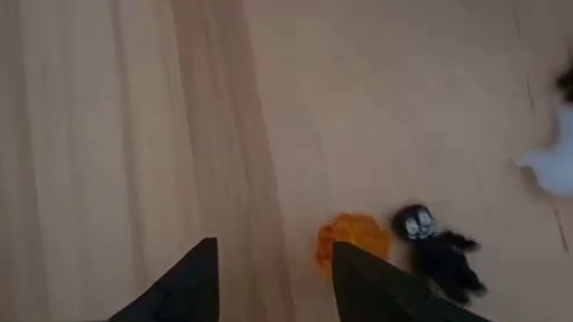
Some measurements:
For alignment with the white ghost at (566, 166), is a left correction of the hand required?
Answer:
Nope
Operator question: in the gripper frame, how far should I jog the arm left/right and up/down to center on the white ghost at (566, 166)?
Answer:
Right: 8.8 cm, up: 2.2 cm
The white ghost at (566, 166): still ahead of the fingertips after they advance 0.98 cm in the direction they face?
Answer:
Yep
